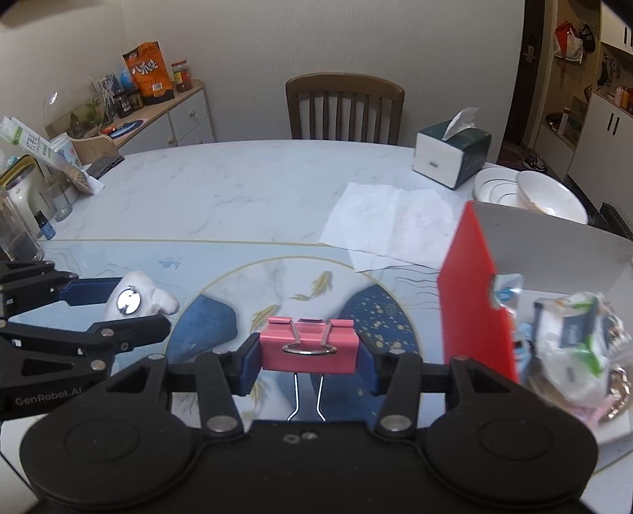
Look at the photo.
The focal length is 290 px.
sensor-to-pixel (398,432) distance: 5cm
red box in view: 1
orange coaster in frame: 0
